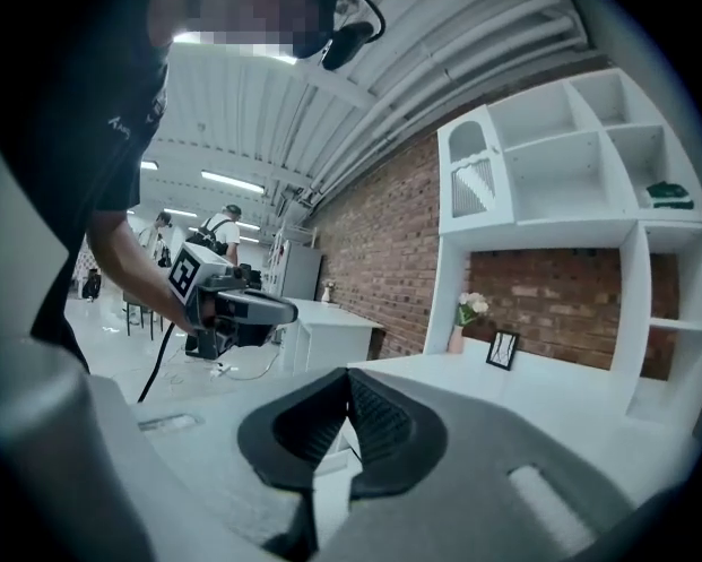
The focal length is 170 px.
Q1. What's the distance from my viewpoint to the spot at pixel (282, 238)?
A1. Around 3.03 m

Q2. the depth at the spot at pixel (409, 243)?
A2. Around 1.29 m

Q3. Is the spot at pixel (435, 131) farther from the camera than the spot at pixel (391, 156), or is it the other way around?
A3. The spot at pixel (391, 156)

Q4. Which is closer: the spot at pixel (283, 366), the spot at pixel (452, 348)?
A4. The spot at pixel (452, 348)

Q5. the depth at the spot at pixel (374, 247)?
A5. Around 1.67 m

Q6. distance from the spot at pixel (282, 238) to the spot at pixel (391, 156)?
A6. Around 2.31 m

Q7. Please estimate how far the spot at pixel (283, 366) lies from the spot at pixel (435, 131).
A7. Around 2.72 m

